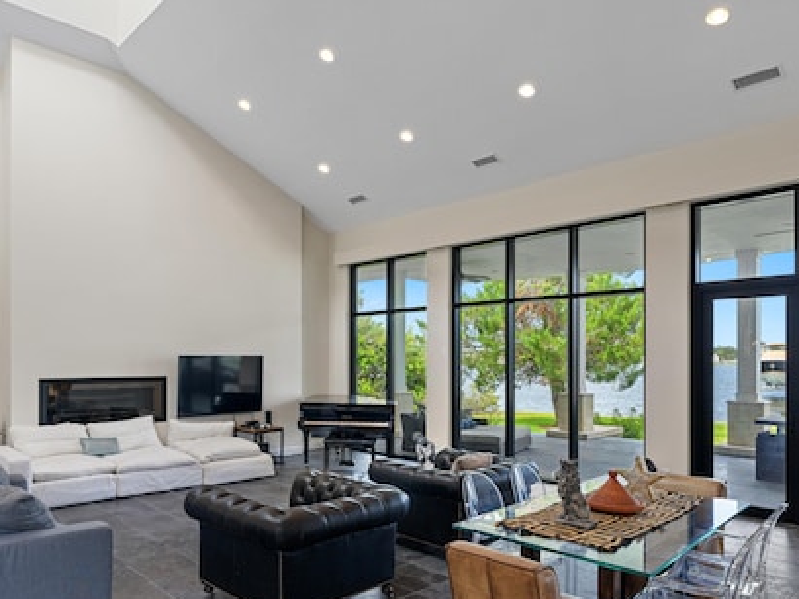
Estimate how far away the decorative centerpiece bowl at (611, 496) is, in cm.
355.5
